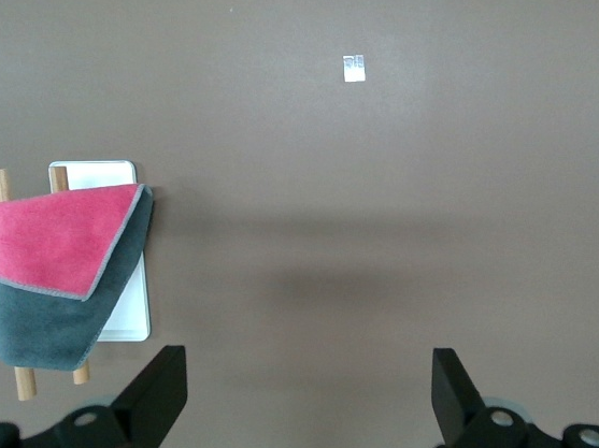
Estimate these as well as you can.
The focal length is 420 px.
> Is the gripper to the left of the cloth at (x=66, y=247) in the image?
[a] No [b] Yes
[a]
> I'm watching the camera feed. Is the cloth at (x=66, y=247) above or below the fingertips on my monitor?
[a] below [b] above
[b]
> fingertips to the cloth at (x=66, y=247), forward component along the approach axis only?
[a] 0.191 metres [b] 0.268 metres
[b]
